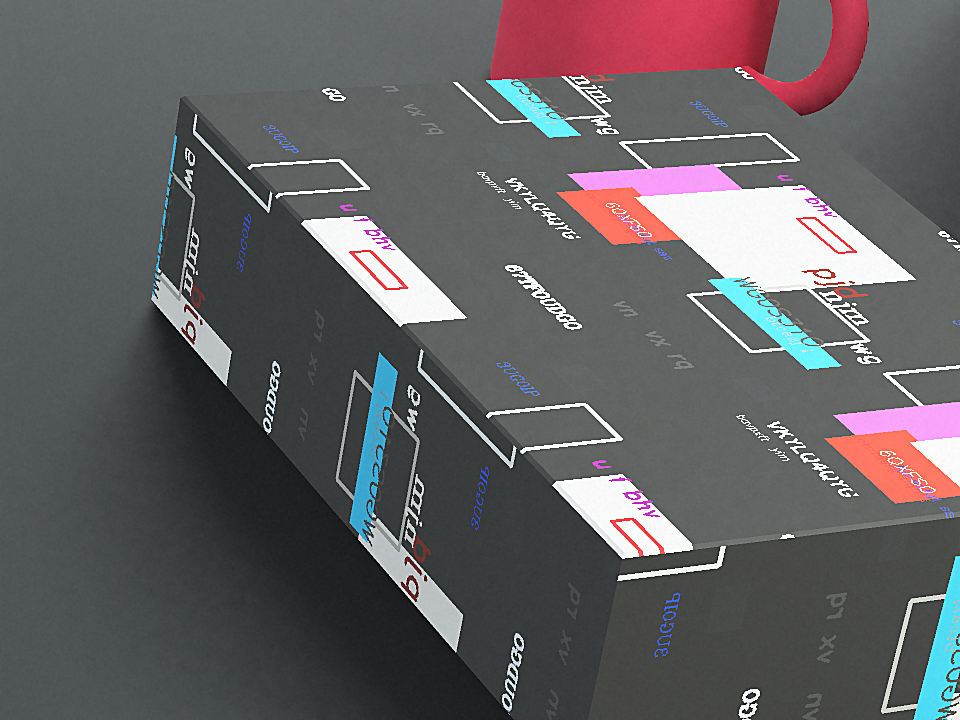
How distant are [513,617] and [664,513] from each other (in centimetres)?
4.4

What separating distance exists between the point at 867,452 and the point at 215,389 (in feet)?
0.576

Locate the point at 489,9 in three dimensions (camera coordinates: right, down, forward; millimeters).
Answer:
(3, -107, 1152)

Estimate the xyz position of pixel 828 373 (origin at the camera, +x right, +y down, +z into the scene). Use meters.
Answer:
(0.077, 0.003, 0.837)

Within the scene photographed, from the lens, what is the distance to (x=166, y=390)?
0.899 metres

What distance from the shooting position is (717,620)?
0.770 m

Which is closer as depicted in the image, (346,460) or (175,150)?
(346,460)

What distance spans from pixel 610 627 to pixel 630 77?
24.9 cm

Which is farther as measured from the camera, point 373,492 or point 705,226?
point 705,226

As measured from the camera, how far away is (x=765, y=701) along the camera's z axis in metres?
0.788

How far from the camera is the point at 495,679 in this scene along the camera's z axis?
799mm

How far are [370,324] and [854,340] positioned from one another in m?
0.110

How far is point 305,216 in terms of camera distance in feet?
2.835

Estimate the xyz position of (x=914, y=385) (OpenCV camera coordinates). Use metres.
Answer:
(0.096, 0.006, 0.839)

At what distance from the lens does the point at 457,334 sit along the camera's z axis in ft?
2.702

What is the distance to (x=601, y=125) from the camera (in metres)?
0.940

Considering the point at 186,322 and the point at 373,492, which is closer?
the point at 373,492

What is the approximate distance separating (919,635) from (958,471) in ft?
0.118

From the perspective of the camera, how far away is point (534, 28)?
1.075 metres

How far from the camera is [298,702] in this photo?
0.787 metres

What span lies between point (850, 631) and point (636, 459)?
2.27 inches
